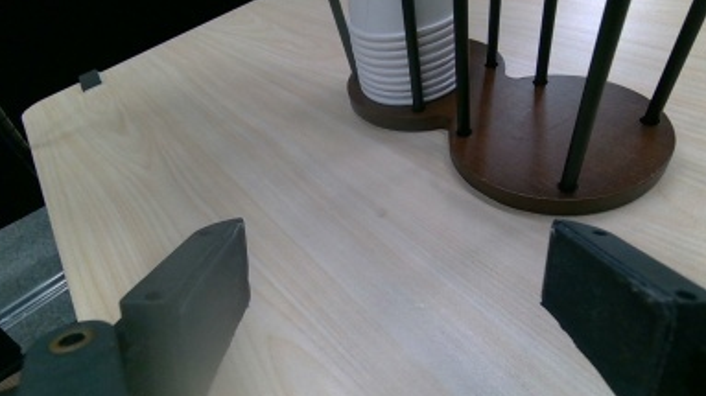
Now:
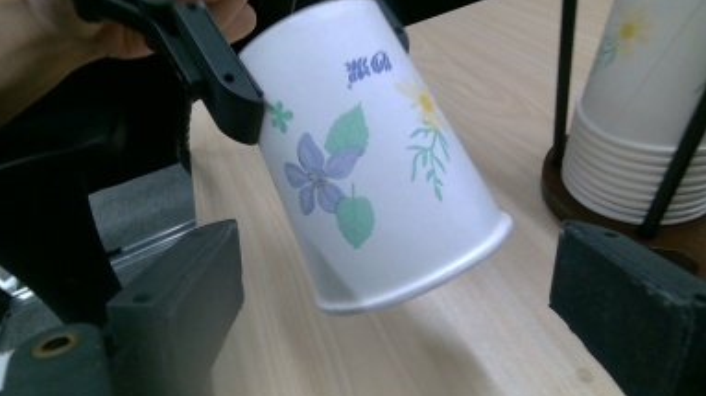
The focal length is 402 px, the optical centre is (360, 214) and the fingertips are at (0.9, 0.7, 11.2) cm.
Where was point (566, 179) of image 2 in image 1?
[361, 86]
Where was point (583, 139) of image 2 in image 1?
[356, 44]
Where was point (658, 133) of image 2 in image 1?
[391, 21]
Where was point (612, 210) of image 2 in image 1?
[391, 98]
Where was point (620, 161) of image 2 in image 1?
[379, 53]
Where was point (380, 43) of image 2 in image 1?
out of view
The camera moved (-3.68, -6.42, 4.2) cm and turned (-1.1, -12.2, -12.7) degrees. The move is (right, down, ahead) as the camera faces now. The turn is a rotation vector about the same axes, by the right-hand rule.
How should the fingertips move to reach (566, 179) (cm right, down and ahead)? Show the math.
Same point in image 1: (361, 86)
Lens distortion: small
Without the rotation = (361, 86) rotated by (1.1, 12.2, 12.7) degrees = (478, 87)
Disparity in y = 87 - 179 = -92 px
Pixels from centre = 87 - 214 = -127 px
Depth = (focal length * move down - pixels from centre * move ahead) / disparity = (402 * (-6.42) - (-127) * 4.2) / (-92) = (-2580.84 - (-533.4)) / (-92) = -2047.44 / (-92) = 22.3 cm
Right of the camera = (x - centre x) * depth / focal length = (566 - 360) * 22.3 / 402 = 11.4 cm
Down from the camera = (y - centre y) * depth / focal length = (179 - 214) * 22.3 / 402 = -1.9 cm
From the fingertips = (right, down, depth) - fingertips = (11.4, -1.9, 22.3) - (0.9, 0.7, 11.2) = (10.5, -2.6, 11.1) cm
Would the fingertips close on that exact spot? no
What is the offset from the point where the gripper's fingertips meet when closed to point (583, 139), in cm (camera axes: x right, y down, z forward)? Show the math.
Same point in image 1: (356, 44)
Lens distortion: small
Without the rotation = (356, 44) rotated by (1.1, 12.2, 12.7) degrees = (483, 43)
Disparity in x = 483 - 583 = -100 px
Pixels from centre = 483 - 360 = 123 px
Depth = (focal length * move right - pixels from centre * move ahead) / disparity = (402 * (-3.68) - 123 * 4.2) / (-100) = (-1479.36 - 516.6) / (-100) = -1995.96 / (-100) = 20.0 cm
Right of the camera = (x - centre x) * depth / focal length = (583 - 360) * 20.0 / 402 = 11.1 cm
Down from the camera = (y - centre y) * depth / focal length = (139 - 214) * 20.0 / 402 = -3.7 cm
From the fingertips = (right, down, depth) - fingertips = (11.1, -3.7, 20.0) - (0.9, 0.7, 11.2) = (10.2, -4.4, 8.8) cm
Would the fingertips close on that exact spot? no
